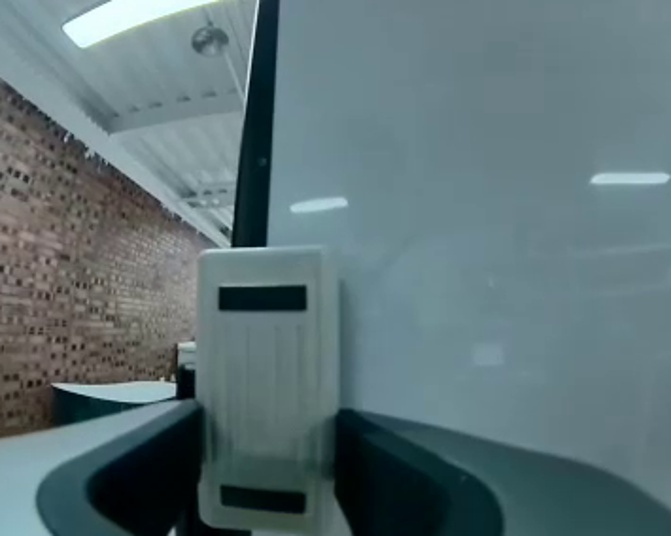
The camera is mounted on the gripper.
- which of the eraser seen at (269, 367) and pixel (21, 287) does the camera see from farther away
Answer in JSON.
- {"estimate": "pixel (21, 287)"}
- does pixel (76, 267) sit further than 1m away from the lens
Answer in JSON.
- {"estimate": true}
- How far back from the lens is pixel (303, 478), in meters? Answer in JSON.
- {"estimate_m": 0.087}
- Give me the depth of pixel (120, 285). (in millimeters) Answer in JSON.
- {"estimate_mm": 2167}
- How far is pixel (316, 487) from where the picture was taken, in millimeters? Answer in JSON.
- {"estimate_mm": 87}
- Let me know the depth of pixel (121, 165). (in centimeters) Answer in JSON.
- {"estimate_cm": 211.4}
